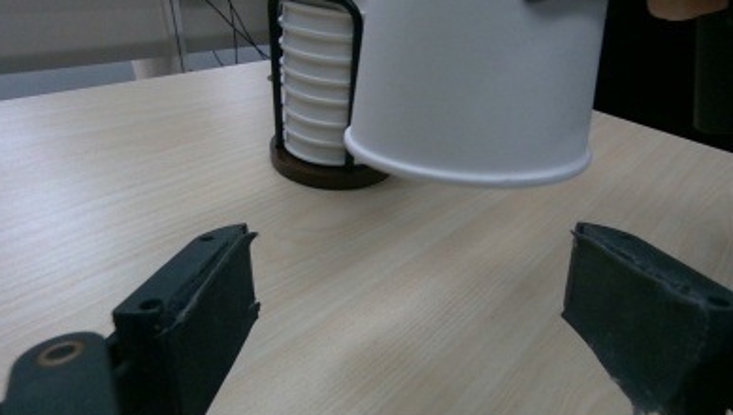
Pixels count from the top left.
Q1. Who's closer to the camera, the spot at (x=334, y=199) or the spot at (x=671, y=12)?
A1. The spot at (x=671, y=12) sits closer.

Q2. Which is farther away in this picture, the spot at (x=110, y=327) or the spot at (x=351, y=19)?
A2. The spot at (x=351, y=19) is further away.

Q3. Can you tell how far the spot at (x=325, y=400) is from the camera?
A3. 16.8 cm, roughly.

